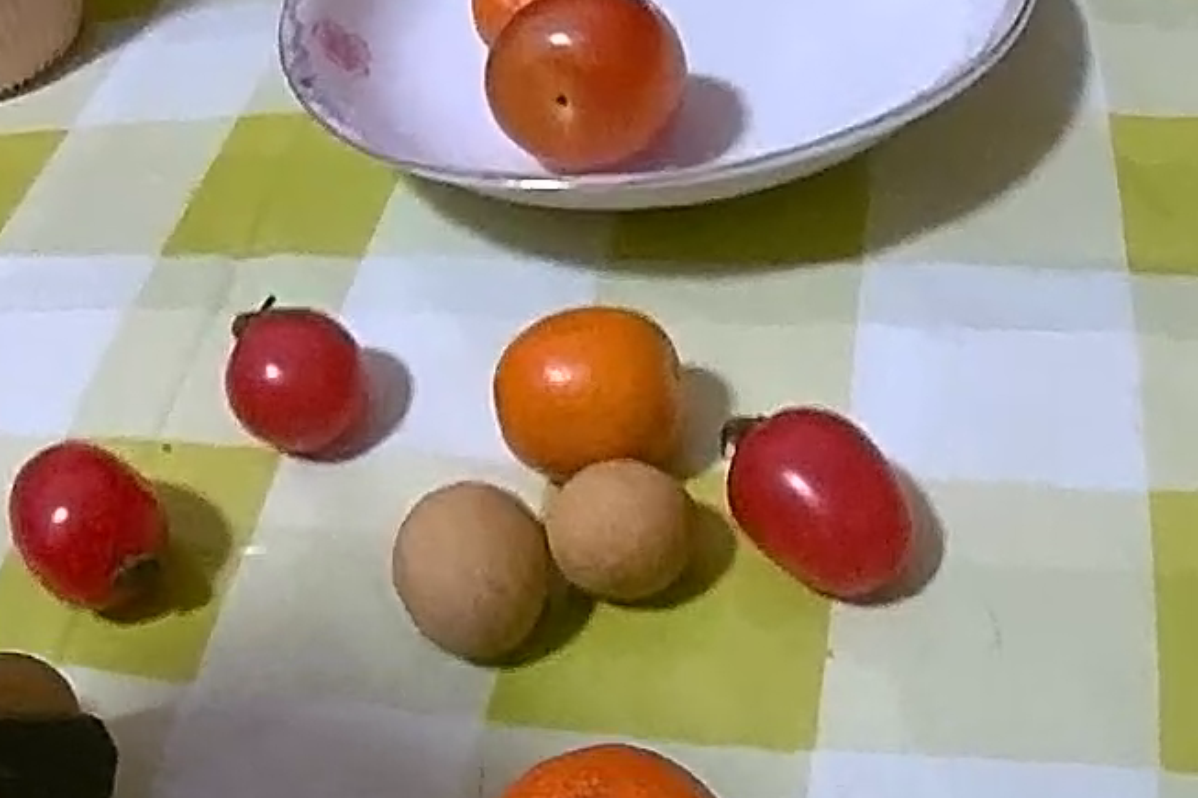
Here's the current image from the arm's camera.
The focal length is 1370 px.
If you cut the photo vertically between the red fruit at (85,518) and the tomato at (819,492), would the tomato at (819,492) be on the right-hand piece?
Yes.
Would a small pan to the right move the tomato at (819,492) closer to the edge of the picture?
No.
In photo terms, if a rope tied to the red fruit at (85,518) is pulled leftwards, does the red fruit at (85,518) move away from the centre or toward the centre?
Away from the centre.
